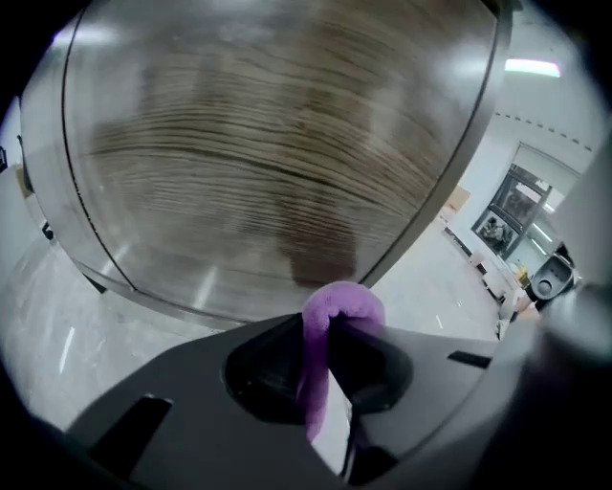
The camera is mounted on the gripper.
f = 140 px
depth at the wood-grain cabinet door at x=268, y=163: 6.9 cm.
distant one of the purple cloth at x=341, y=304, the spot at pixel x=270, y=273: The spot at pixel x=270, y=273.
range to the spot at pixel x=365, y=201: 8.7 cm.
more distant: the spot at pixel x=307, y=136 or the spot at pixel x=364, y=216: The spot at pixel x=364, y=216.
